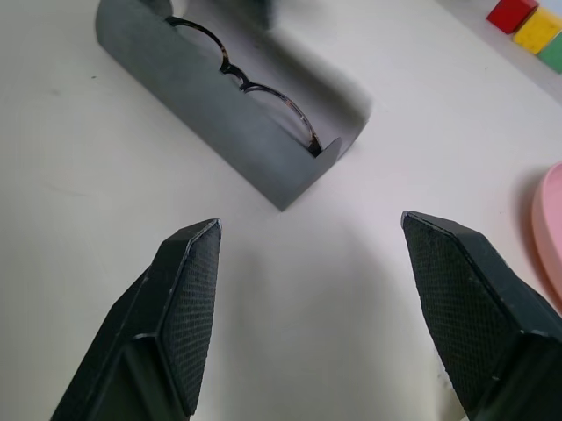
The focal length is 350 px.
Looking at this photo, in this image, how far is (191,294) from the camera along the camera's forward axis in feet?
0.237

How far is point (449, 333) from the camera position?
0.244ft

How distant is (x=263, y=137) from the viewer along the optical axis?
0.172 meters

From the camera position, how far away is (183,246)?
0.247ft

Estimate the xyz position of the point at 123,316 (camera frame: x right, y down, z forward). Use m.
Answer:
(-0.027, 0.019, 0.061)

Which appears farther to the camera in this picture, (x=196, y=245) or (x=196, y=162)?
(x=196, y=162)

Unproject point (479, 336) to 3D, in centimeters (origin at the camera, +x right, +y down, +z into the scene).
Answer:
(3.8, 2.3, 6.4)

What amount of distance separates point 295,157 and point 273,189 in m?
0.020

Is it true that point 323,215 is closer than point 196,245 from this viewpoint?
No

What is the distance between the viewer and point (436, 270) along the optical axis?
0.081 metres

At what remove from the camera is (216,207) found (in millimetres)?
176

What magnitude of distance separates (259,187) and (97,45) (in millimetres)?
138

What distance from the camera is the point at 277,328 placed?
0.140 metres

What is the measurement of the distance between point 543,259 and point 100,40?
0.296 m

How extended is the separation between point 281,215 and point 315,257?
29 mm

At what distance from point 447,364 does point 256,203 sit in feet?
0.411

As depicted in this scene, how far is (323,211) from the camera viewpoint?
0.193 metres

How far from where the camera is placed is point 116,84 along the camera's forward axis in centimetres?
20.0

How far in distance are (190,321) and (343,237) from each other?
4.97 inches

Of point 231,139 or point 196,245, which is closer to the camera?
point 196,245

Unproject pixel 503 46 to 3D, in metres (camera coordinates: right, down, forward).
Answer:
(0.307, -0.222, 0.467)
